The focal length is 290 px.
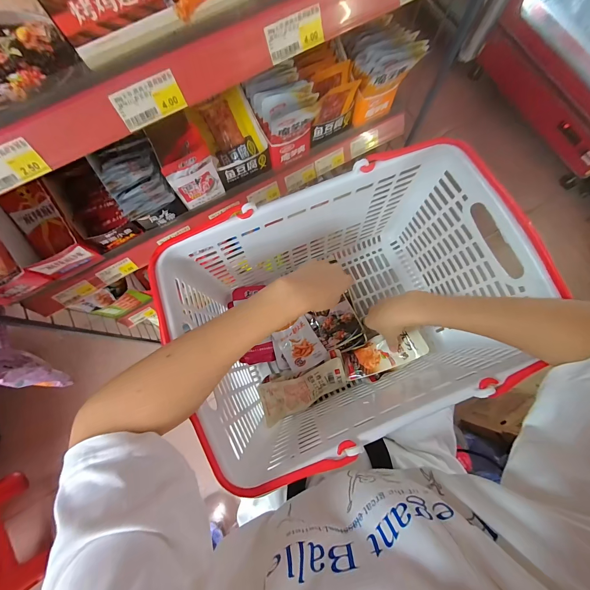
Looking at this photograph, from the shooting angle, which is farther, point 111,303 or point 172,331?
point 111,303

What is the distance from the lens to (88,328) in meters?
0.61

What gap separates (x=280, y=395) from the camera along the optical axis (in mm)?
460

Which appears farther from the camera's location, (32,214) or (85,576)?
(32,214)

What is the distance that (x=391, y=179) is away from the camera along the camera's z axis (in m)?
0.41

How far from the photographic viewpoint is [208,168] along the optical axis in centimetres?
42.3

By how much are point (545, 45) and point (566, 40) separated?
5.5cm

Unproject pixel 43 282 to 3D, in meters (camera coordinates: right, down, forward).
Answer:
(-0.388, -0.019, 0.445)

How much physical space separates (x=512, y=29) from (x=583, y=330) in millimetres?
1370

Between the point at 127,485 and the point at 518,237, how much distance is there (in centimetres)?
47.7

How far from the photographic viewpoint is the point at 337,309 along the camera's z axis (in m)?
0.51

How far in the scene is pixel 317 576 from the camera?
0.24 meters

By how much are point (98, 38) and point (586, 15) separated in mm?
1552

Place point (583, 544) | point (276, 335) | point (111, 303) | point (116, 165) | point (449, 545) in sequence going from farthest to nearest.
point (111, 303)
point (276, 335)
point (116, 165)
point (449, 545)
point (583, 544)

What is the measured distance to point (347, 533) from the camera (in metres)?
0.28

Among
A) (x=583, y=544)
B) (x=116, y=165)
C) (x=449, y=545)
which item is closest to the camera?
(x=583, y=544)

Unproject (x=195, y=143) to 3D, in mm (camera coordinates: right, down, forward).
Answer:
(-136, -206, 393)

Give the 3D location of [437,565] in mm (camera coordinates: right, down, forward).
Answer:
(105, 199, 212)

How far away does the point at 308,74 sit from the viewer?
16.25 inches

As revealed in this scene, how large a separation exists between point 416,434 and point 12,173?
1.946 ft

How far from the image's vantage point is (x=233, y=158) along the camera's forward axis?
0.48 m

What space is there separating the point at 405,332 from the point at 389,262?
0.492 ft

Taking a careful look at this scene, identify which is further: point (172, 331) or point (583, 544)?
point (172, 331)
